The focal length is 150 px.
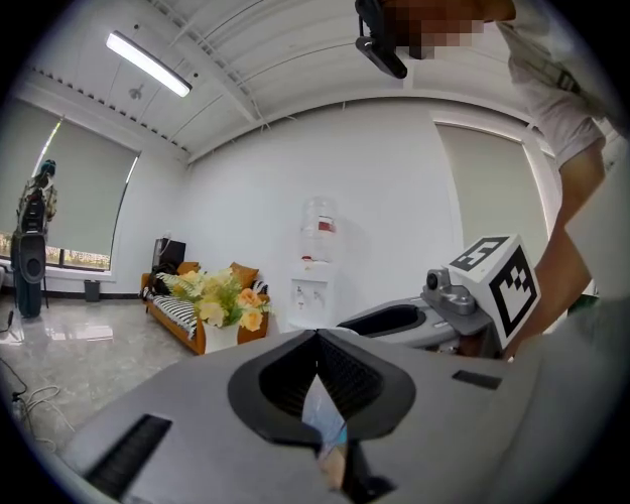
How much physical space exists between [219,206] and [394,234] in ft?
7.306

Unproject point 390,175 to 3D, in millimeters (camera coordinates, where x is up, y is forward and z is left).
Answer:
(674, 1180, -666)

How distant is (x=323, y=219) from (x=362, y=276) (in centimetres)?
54.2

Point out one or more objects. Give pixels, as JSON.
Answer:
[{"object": "thin blue-and-white wrapper scrap", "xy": [322, 416]}]

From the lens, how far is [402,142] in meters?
1.174

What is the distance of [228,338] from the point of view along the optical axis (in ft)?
0.849

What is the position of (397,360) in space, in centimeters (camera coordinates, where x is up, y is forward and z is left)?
(-4.8, 5.4, -3.7)

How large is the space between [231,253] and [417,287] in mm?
1927

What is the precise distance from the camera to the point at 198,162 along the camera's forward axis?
250.0cm

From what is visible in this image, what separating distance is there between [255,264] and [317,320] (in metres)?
0.931

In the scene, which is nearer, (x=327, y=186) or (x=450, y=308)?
(x=450, y=308)

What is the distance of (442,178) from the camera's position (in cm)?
102.5

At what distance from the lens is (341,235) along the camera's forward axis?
1258 millimetres

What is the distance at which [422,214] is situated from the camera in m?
1.058

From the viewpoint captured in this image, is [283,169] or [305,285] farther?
[283,169]

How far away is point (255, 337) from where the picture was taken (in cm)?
121.0

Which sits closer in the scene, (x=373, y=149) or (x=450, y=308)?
(x=450, y=308)

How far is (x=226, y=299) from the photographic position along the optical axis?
25.3 cm
